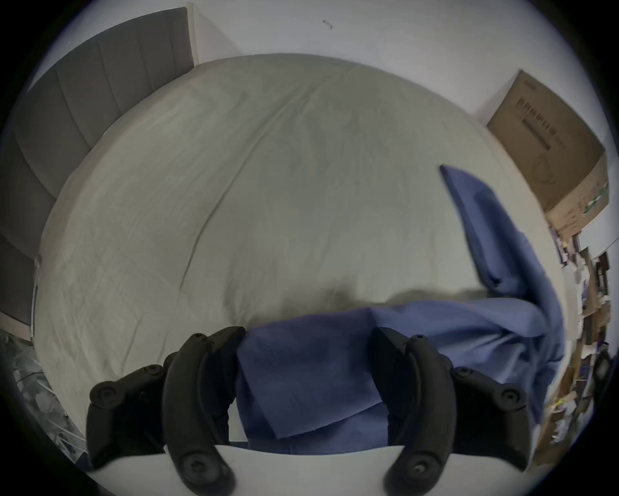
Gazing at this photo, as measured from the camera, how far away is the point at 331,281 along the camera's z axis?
105 millimetres

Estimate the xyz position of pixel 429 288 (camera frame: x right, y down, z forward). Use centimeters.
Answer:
(8.2, 2.7, 10.7)

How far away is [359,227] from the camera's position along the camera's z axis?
12.1cm

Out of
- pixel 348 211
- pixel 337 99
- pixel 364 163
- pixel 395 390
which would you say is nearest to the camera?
pixel 395 390

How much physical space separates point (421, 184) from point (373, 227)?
0.264ft

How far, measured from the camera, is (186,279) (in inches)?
3.88

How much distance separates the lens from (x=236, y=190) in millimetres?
127

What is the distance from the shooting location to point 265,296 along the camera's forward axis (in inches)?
3.90

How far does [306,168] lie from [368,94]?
0.240 m

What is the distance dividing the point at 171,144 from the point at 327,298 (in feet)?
0.765

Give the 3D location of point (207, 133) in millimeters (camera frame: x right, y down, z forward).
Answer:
(-114, -128, 158)

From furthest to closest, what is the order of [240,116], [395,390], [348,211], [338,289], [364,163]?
[240,116], [364,163], [348,211], [338,289], [395,390]

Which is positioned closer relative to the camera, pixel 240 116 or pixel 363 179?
pixel 363 179

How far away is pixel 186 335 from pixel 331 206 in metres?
0.127

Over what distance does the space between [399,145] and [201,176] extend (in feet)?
0.669

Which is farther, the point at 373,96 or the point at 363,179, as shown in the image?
the point at 373,96

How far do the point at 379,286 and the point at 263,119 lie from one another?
204 mm

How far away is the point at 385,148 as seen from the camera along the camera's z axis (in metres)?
0.163

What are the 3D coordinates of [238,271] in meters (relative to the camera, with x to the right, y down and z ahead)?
(-0.043, 0.013, 0.104)

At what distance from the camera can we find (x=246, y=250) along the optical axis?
0.358 ft

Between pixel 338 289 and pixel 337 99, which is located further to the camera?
pixel 337 99

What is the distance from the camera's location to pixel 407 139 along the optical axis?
0.177 metres

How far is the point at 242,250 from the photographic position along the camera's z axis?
10.9 centimetres
